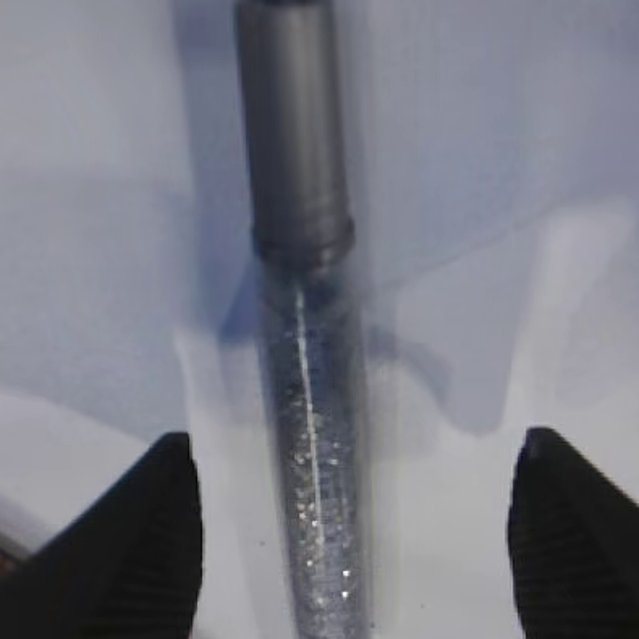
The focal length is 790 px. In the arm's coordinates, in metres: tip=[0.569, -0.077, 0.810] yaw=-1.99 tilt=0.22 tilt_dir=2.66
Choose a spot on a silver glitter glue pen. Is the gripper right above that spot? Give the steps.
Silver glitter glue pen: pixel (285, 25)
Going straight down, the gripper lands at: (351, 425)
Offset right in the picture ~ -0.008 m
Offset up in the picture ~ 0.062 m
Picture right, in the arm's axes = (cos(yaw), sin(yaw)) = (cos(-1.99), sin(-1.99)) = (-0.407, -0.913)
Picture up, in the arm's axes = (-sin(yaw), cos(yaw)) = (0.913, -0.407)
Move = offset right * picture right + offset up * picture up = -0.008 * (-0.407, -0.913) + 0.062 * (0.913, -0.407) = (0.060, -0.018) m
Target = tip + move = (0.569, -0.077) + (0.060, -0.018) = (0.629, -0.095) m
Length of the move = sqrt(0.060**2 + (-0.018)**2) = 0.063 m
Lined up (within 0.02 m)? 0.063 >= 0.02, so no
